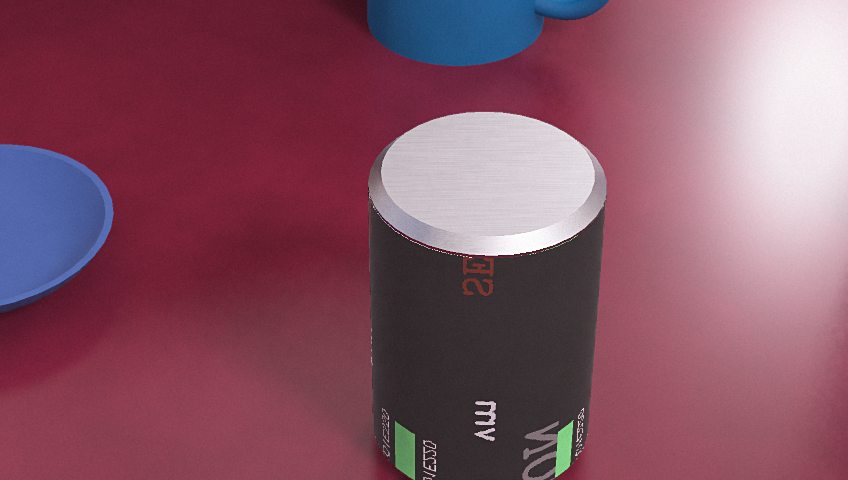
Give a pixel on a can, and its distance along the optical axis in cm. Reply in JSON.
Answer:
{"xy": [484, 297], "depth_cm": 54.0}

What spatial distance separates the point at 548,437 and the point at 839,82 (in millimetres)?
292

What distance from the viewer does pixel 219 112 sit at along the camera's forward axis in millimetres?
780

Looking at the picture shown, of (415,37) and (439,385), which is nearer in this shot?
(439,385)

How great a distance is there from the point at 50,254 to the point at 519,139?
21.7 cm

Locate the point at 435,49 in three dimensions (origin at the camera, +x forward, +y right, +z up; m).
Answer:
(0.806, 0.005, 0.085)

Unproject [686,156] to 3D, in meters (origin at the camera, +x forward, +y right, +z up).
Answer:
(0.754, 0.110, 0.035)

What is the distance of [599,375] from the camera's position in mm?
646

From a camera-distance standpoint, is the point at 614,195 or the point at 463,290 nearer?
the point at 463,290

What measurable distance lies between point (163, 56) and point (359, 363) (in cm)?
22.9

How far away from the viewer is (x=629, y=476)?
1.989 ft

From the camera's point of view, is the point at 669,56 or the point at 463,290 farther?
the point at 669,56

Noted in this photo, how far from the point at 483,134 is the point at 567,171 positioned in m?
0.032

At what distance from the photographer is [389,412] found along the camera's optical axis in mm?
591

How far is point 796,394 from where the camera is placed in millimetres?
639

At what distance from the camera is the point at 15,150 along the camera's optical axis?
721mm

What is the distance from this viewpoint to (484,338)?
550mm

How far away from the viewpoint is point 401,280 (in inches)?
21.66
